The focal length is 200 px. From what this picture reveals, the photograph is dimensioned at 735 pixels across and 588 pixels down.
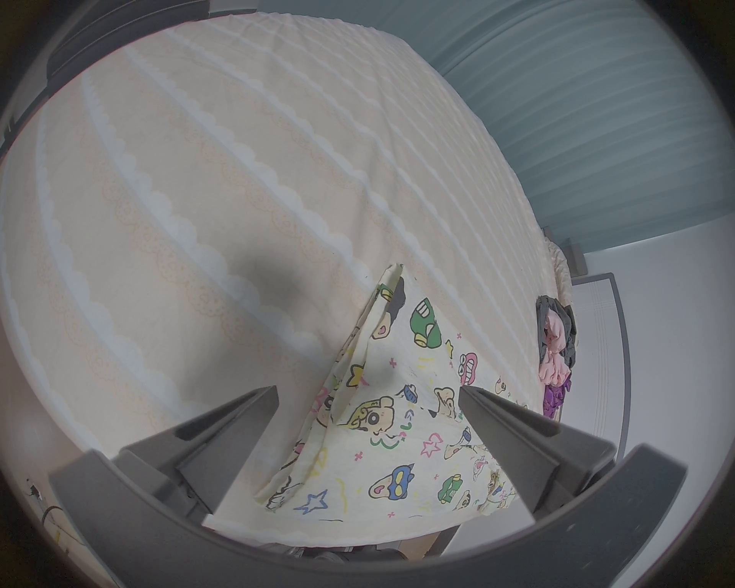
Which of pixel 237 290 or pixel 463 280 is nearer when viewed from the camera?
pixel 237 290

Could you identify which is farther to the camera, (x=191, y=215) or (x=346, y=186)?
(x=346, y=186)

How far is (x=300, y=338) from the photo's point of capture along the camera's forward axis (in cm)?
13.1

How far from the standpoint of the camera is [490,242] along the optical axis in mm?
359

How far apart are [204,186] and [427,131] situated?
15.30 inches

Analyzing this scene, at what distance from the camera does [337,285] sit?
0.155 meters

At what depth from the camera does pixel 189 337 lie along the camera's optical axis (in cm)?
9.3

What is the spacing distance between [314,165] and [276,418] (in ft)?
0.676

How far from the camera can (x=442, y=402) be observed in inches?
6.75

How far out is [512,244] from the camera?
461mm

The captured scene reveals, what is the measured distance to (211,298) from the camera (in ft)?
0.340

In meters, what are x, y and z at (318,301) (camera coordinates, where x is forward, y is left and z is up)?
(0.143, 0.035, -0.005)

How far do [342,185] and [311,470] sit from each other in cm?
22.9

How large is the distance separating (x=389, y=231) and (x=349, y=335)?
112mm

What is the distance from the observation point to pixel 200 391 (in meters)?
0.090

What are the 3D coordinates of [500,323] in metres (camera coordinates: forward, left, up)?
(0.324, -0.249, -0.053)

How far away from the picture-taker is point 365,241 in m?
0.177

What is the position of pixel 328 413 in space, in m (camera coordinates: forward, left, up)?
(0.121, 0.026, -0.080)

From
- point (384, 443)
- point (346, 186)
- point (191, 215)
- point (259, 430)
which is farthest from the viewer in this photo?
point (346, 186)

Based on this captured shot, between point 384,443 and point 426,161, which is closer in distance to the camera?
point 384,443

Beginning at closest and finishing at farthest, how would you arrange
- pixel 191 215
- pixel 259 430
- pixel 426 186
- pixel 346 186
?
pixel 259 430
pixel 191 215
pixel 346 186
pixel 426 186

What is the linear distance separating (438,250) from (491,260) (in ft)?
0.591

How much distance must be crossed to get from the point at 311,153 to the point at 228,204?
94 millimetres
